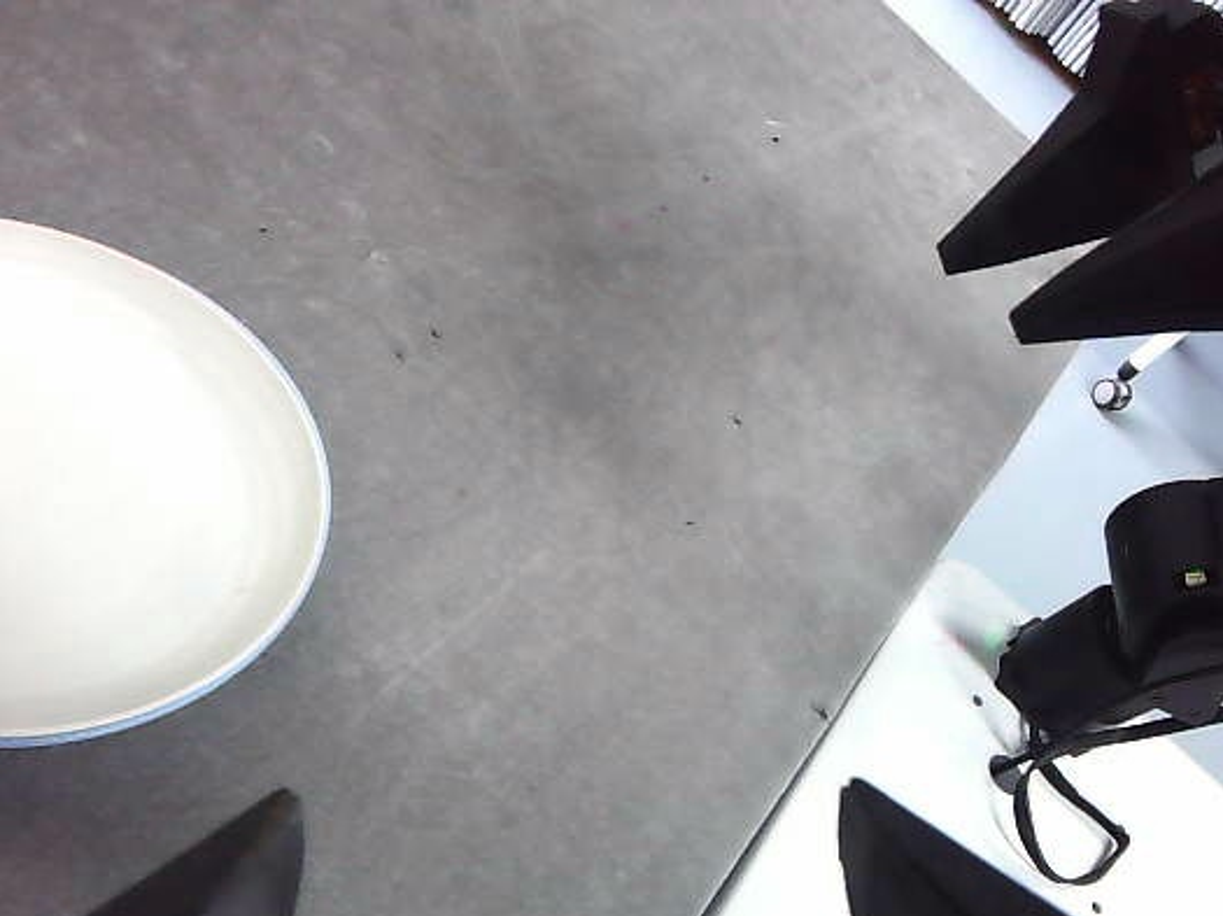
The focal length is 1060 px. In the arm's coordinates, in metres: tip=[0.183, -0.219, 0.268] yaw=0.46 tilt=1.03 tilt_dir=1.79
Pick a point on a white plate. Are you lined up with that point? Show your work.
White plate: pixel (33, 467)
Going straight down, the gripper lands: below the image
Offset right in the image ≈ -0.113 m
Offset up in the image ≈ 0.189 m
Image right, in the arm's axes = (cos(yaw), sin(yaw)) = (cos(0.46), sin(0.46)) = (0.896, 0.444)
Image up, in the arm's axes = (-sin(yaw), cos(yaw)) = (-0.444, 0.896)
Move = offset right · image right + offset up · image up = -0.113 · (0.896, 0.444) + 0.189 · (-0.444, 0.896) = (-0.185, 0.119) m
Goal = tip + move = (0.183, -0.219) + (-0.185, 0.119) = (-0.002, -0.100) m
Length of the move = √((-0.185)² + 0.119²) = 0.220 m
Lined up (within 0.02 m)? 0.220 ≥ 0.02, so no
